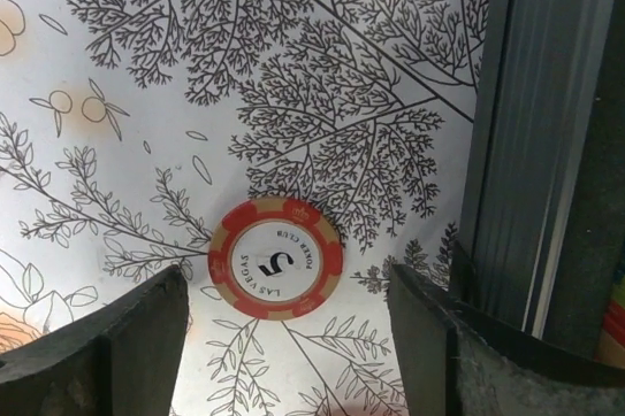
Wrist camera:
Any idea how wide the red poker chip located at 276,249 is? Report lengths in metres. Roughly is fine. 0.04 m
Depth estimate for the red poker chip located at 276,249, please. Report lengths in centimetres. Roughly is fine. 15 cm
